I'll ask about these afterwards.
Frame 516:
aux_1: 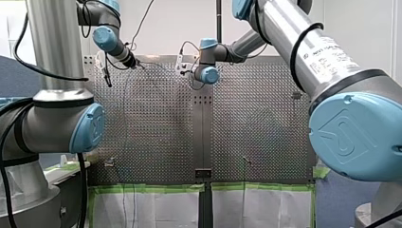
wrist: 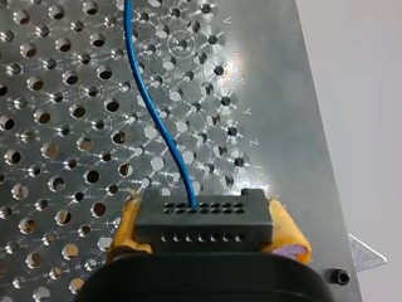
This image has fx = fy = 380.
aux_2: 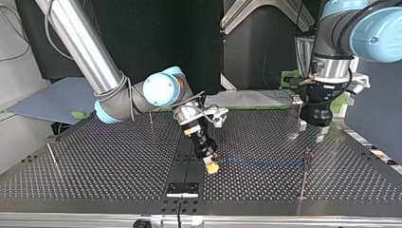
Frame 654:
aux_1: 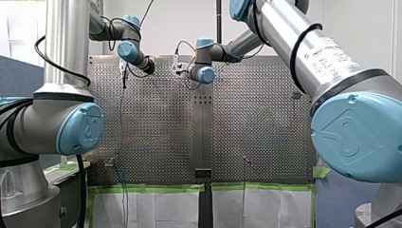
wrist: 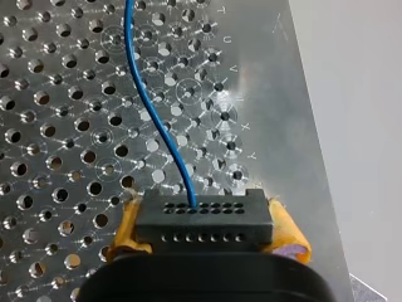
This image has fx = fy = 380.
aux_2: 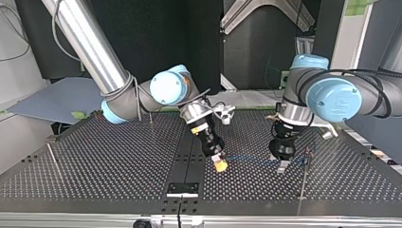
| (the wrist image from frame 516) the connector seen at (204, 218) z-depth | 10.3cm |
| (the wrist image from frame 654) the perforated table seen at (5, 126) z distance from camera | 22.6cm |
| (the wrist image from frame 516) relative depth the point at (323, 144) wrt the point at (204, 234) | 15.1cm |
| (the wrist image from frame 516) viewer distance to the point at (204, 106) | 24.0cm |
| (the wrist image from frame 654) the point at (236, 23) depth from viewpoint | 26.0cm |
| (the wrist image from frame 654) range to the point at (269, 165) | 25.2cm |
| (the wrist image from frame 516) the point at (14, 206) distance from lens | 21.5cm |
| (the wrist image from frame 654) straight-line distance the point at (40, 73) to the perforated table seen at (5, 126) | 3.8cm |
